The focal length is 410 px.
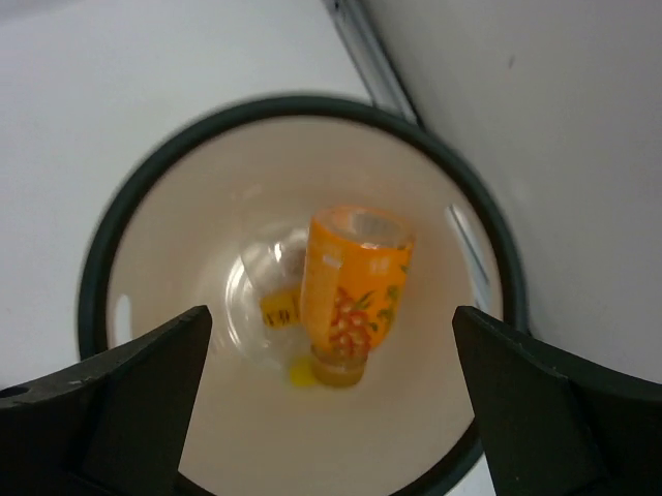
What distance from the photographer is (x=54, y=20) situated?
0.423m

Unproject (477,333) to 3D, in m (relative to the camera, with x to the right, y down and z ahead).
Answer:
(0.043, 0.025, 0.124)

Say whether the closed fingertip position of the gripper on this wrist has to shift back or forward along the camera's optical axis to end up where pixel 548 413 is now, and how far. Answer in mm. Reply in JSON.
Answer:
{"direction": "back", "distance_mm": 66}

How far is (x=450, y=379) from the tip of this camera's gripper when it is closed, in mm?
105

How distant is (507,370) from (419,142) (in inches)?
5.03

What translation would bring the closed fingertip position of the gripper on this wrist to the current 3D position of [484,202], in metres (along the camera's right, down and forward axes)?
(0.075, -0.047, 0.050)

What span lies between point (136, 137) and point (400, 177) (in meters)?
0.323

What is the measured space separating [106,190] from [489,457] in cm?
42.2

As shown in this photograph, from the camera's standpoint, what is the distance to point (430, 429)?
201 millimetres

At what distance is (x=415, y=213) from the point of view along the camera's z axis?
0.783ft

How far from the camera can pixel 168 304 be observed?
0.223m

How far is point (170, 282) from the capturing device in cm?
22.5

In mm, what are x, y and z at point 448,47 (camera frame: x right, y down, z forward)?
(111, -201, 398)

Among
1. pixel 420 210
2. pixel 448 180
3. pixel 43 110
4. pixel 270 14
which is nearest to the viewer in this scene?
pixel 448 180

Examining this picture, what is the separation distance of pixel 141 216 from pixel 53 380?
4.56 inches

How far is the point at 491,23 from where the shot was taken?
334 millimetres

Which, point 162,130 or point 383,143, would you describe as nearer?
point 383,143

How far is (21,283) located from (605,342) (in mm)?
558

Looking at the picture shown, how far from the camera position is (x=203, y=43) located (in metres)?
0.440

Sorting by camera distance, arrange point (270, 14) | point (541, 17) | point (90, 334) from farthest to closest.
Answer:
1. point (270, 14)
2. point (541, 17)
3. point (90, 334)

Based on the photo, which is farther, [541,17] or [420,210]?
[541,17]

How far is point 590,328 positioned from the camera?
0.385 m

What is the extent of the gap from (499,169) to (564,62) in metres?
0.131

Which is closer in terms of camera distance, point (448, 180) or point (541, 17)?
point (448, 180)

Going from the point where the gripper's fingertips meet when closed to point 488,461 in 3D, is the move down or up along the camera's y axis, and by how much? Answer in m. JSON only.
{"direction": "down", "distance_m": 0.038}

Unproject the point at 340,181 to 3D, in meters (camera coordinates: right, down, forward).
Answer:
(0.003, -0.040, 0.237)

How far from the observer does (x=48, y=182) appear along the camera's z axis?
0.404 m
